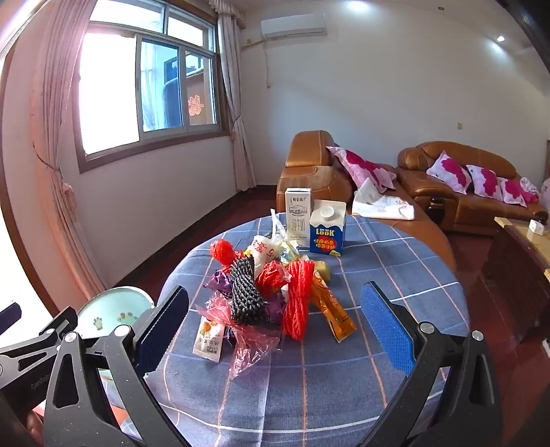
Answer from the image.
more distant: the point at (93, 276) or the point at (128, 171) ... the point at (128, 171)
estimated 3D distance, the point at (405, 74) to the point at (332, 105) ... 1.08 meters
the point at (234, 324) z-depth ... 0.24 meters
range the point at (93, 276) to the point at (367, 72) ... 3.15 meters
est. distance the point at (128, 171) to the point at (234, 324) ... 1.40 meters
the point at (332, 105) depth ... 2.18 meters
